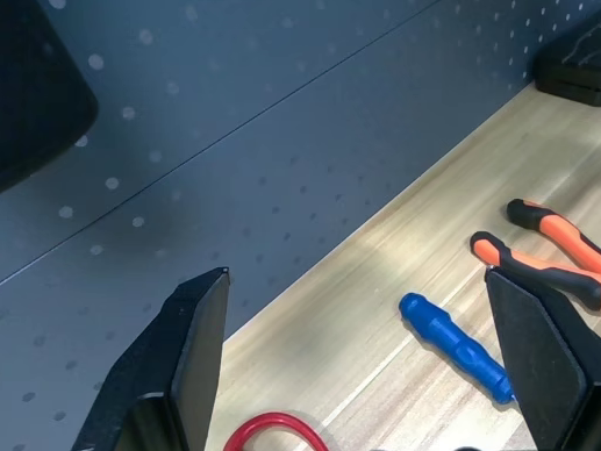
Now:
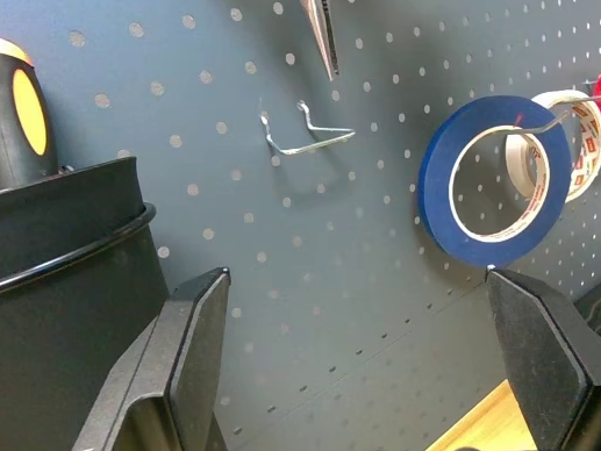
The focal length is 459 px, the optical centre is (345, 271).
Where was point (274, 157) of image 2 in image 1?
out of view
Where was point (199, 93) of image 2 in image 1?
out of view
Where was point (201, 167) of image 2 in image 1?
out of view
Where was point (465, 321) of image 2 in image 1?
[432, 42]
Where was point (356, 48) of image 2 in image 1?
out of view
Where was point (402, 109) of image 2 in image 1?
out of view
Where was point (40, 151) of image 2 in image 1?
out of view
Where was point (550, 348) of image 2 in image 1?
on the gripper
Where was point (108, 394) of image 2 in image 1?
on the gripper
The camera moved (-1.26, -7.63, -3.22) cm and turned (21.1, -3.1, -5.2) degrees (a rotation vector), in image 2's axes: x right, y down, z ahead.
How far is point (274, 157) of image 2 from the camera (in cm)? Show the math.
Match in image 1: out of view, so can't triangulate
Depth by eye ≈ 26.0 cm
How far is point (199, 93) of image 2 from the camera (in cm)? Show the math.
Match in image 1: out of view, so can't triangulate
Depth by eye ≈ 22.7 cm
